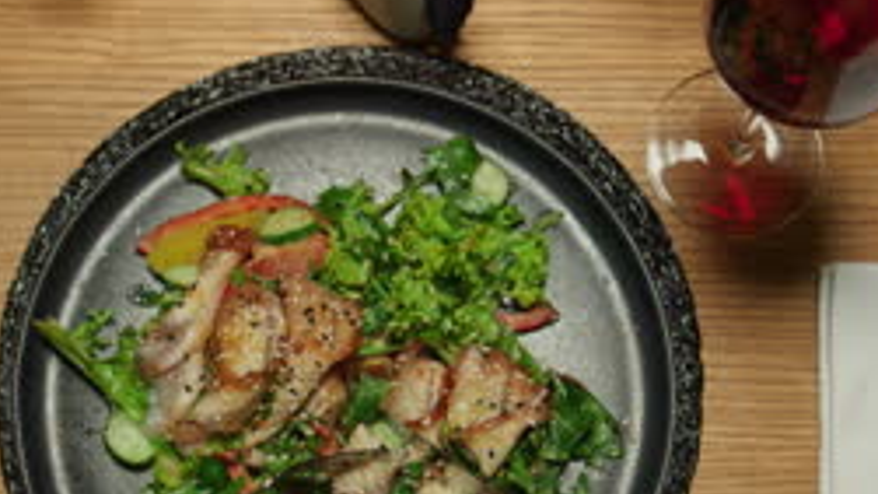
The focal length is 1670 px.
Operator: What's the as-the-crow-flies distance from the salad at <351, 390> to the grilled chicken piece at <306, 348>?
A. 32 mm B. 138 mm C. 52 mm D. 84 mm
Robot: A
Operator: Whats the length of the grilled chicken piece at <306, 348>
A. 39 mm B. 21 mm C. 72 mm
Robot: C
